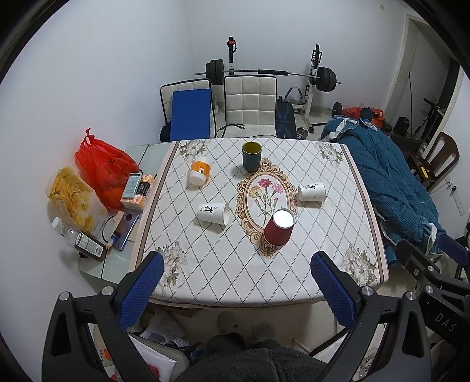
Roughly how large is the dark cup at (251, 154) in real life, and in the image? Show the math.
Actual size ≈ 11.9 cm
Edges: (251, 141), (251, 172)
Size in pixels = 172 - 141 = 31 px
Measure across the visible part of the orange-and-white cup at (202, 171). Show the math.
Actual size ≈ 7.0 cm
Edges: (191, 168), (209, 173)
Size in pixels = √((209 - 191)² + (173 - 168)²) = 19 px
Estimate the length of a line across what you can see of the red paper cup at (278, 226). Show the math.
Actual size ≈ 7.3 cm
Edges: (268, 221), (291, 232)
Size in pixels = √((291 - 268)² + (232 - 221)²) = 25 px
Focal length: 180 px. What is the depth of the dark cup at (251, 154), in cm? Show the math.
Distance from the camera = focal length × actual size / size in pixels = 180 × 11.9 / 31 = 69.1 cm
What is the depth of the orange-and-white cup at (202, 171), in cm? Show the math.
Distance from the camera = focal length × actual size / size in pixels = 180 × 7.0 / 19 = 66.3 cm
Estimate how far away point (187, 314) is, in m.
1.011
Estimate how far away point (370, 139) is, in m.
1.363
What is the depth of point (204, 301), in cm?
45.7
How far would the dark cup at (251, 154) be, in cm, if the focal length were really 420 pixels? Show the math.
Distance from the camera = focal length × actual size / size in pixels = 420 × 11.9 / 31 = 161.2 cm
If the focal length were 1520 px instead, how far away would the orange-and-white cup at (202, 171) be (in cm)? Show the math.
Distance from the camera = focal length × actual size / size in pixels = 1520 × 7.0 / 19 = 560.0 cm
